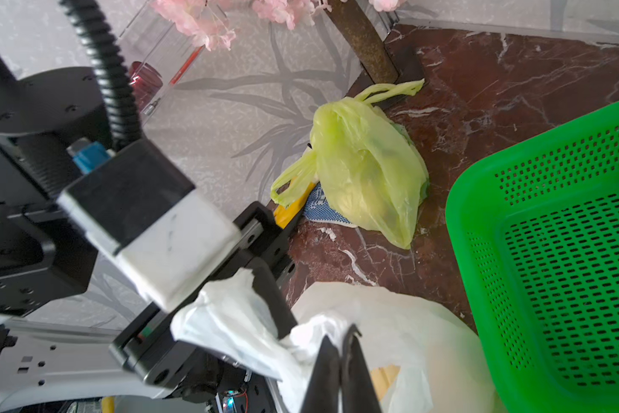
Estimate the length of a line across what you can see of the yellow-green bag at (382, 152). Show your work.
Actual size ≈ 17.4 cm
Edge pixels: (312, 128), (426, 168)
Size in the image = √((426 - 312)² + (168 - 128)²) = 121 px
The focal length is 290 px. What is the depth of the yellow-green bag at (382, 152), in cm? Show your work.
Depth = focal length · actual size / size in the image = 290 · 17.4 / 121 = 41.7 cm
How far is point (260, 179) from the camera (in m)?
0.764
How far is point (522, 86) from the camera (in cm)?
46.0
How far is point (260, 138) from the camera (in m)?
0.719
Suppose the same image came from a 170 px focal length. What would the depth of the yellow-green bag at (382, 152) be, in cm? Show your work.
Depth = focal length · actual size / size in the image = 170 · 17.4 / 121 = 24.4 cm
